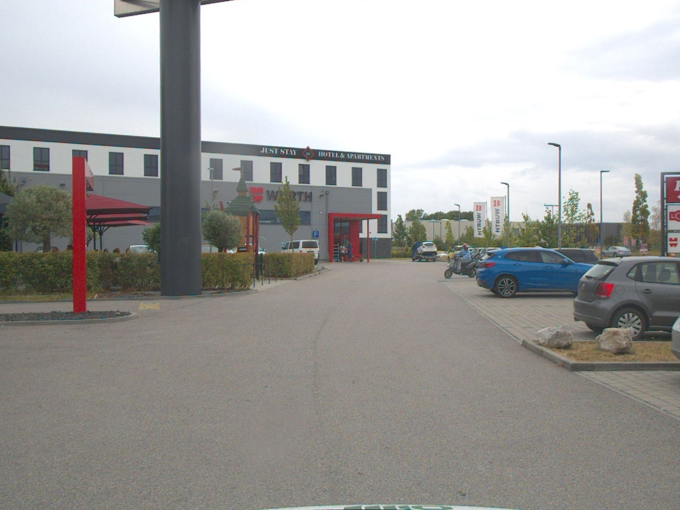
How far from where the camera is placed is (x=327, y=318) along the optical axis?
1525 centimetres

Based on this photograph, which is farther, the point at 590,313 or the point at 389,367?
the point at 590,313

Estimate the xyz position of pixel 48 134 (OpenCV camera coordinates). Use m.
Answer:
(-33.94, -13.39, 80.92)

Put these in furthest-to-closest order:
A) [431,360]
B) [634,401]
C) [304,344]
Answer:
[304,344] → [431,360] → [634,401]

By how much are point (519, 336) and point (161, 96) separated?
44.5 feet

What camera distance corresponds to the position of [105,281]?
2188 centimetres

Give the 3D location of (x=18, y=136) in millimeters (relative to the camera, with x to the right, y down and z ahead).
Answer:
(-36686, -12908, 79436)

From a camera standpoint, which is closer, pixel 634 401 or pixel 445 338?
pixel 634 401

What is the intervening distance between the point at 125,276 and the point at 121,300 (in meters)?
3.29

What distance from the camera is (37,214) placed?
20531 millimetres

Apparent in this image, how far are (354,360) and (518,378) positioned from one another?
240cm

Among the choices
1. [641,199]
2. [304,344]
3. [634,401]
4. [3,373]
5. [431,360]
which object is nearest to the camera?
[634,401]

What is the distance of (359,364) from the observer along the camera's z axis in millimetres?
9270

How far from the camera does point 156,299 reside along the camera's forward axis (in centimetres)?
1927

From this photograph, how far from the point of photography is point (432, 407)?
6748 millimetres

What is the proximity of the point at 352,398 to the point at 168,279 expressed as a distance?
14.5m

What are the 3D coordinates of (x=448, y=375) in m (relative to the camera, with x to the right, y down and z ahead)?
(1.34, 1.42, 8.42)

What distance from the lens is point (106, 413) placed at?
6570 mm

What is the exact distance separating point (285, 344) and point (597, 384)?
5.11m

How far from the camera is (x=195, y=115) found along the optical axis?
2099 centimetres

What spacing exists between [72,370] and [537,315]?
433 inches

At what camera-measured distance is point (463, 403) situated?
6976mm

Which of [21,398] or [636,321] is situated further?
[636,321]
